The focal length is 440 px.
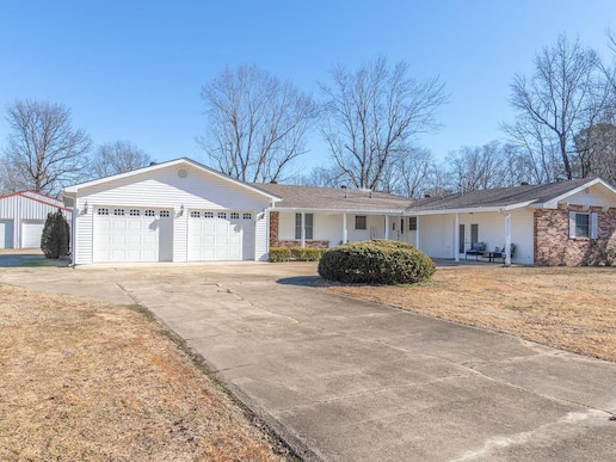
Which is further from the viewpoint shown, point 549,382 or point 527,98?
point 527,98

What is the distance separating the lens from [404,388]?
14.0ft

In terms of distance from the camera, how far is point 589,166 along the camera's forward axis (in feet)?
104

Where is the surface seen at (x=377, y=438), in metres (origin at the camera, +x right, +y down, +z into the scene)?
(0.51, 1.51, 3.21)

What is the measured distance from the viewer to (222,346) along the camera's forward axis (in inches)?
225

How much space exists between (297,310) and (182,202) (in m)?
11.8

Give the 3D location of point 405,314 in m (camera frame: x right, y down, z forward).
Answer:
(1.78, 1.53, 8.04)

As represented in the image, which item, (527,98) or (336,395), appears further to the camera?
(527,98)

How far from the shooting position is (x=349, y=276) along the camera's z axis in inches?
457

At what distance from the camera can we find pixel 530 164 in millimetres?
38214

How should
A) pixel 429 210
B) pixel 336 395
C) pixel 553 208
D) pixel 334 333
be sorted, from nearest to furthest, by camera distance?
pixel 336 395, pixel 334 333, pixel 553 208, pixel 429 210

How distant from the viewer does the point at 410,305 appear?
29.3 feet

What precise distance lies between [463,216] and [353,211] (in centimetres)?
561

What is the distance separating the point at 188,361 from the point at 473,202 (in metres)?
19.3

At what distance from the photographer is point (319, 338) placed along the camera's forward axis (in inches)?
246

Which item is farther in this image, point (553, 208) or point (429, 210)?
point (429, 210)

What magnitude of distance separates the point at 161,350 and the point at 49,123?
46.7 metres

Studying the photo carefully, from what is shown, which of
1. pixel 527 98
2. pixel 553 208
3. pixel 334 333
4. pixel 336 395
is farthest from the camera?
pixel 527 98

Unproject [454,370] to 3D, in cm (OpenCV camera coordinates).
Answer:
(161, 154, 488)

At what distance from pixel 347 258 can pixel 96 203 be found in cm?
1097

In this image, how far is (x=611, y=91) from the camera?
27945 millimetres

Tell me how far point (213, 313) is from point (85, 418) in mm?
4504

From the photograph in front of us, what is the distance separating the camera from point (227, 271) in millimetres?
15345
